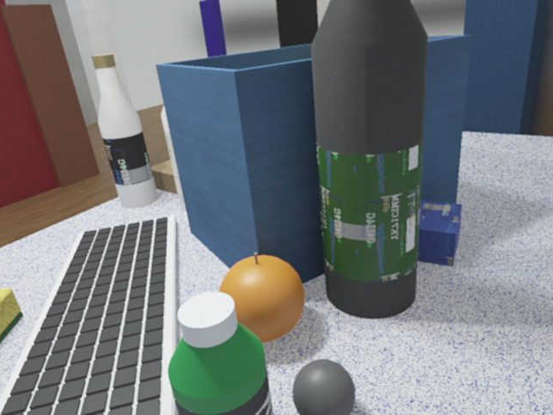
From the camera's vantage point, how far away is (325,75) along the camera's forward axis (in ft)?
0.996

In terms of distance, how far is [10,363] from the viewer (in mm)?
369

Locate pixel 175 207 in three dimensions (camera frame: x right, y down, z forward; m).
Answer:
(-0.159, 0.001, 0.656)

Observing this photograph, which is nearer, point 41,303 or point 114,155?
point 41,303

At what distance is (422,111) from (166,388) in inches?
11.19

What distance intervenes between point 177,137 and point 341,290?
265 mm

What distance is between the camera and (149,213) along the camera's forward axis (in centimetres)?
64.7

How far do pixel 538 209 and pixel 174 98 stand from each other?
476mm

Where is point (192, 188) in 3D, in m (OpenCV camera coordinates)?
(-0.102, -0.024, 0.502)

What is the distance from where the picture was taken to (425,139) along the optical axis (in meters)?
0.470

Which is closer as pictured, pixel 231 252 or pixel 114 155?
pixel 231 252

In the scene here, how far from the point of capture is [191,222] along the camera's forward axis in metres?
0.551

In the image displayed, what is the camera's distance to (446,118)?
0.478 m

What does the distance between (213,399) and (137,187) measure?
503 millimetres

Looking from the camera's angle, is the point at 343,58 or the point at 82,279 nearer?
the point at 343,58

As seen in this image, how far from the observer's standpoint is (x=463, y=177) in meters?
0.652

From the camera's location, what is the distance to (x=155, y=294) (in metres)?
0.413
